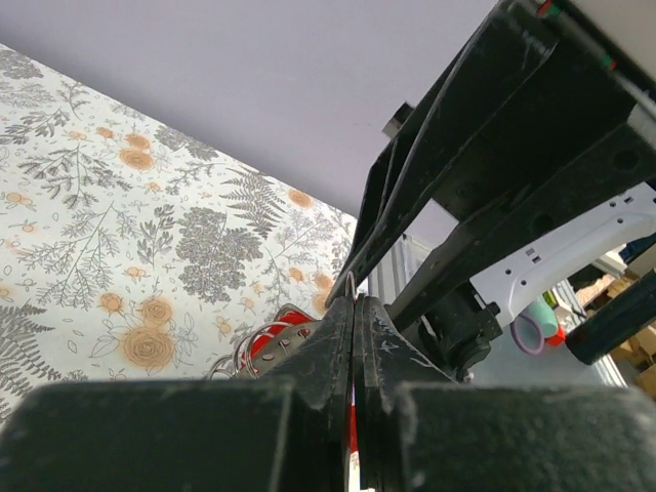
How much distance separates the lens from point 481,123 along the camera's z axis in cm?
14.1

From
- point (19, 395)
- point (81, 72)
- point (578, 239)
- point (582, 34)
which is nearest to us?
point (582, 34)

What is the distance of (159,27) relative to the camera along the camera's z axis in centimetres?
61.6

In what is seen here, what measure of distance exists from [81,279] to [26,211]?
94 millimetres

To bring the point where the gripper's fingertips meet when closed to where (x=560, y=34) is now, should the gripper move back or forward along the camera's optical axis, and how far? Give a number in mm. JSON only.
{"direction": "back", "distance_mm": 22}

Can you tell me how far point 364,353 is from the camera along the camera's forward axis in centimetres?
9.2

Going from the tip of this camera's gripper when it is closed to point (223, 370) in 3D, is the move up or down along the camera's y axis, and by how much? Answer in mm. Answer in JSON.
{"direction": "down", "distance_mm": 97}

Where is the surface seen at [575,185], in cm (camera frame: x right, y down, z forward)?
(8.2, -2.0, 13.9)

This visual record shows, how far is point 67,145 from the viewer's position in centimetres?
53.9

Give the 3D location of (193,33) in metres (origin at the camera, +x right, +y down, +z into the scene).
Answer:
(-0.182, -0.290, 0.619)

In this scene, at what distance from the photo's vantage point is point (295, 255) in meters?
0.599

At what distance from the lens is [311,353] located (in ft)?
0.301

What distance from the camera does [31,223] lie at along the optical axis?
43.9cm

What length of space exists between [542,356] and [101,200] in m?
0.696

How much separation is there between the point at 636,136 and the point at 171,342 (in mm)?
397

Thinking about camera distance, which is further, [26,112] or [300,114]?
[300,114]

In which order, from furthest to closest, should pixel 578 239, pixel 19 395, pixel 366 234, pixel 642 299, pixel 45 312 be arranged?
1. pixel 642 299
2. pixel 578 239
3. pixel 45 312
4. pixel 19 395
5. pixel 366 234

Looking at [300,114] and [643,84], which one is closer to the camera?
[643,84]

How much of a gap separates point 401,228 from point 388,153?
5.7 centimetres

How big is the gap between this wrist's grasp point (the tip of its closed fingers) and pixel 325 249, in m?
0.495

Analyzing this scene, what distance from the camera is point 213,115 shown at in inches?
27.08

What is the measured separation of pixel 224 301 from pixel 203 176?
0.220 metres

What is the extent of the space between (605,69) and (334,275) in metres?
0.501

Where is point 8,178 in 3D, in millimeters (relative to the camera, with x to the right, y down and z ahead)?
(-317, -67, 464)

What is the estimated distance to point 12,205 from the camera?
1.458ft

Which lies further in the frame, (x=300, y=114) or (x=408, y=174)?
(x=300, y=114)

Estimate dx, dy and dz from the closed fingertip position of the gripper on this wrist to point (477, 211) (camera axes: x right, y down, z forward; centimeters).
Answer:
(4.9, -3.4, 2.3)
